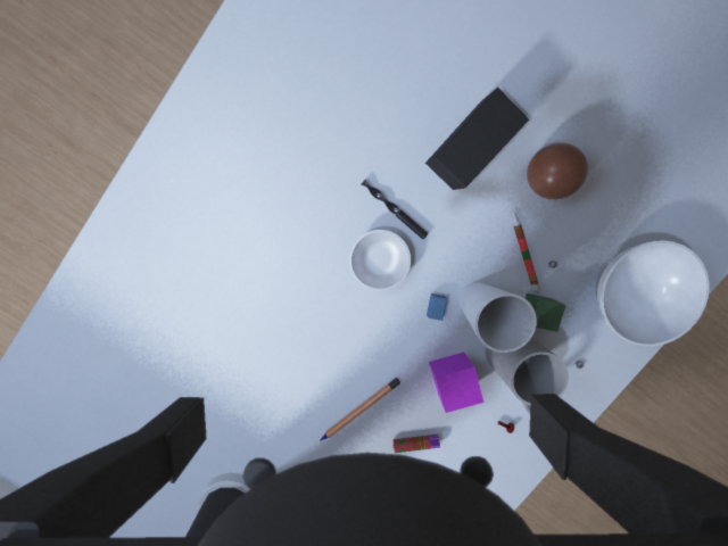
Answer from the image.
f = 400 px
sensor-to-cube located at (x=456, y=382) distance (millimetres): 504
sensor-to-bowl located at (x=379, y=259) distance (millimetres): 523
sensor-to-ball distance (millimetres): 448
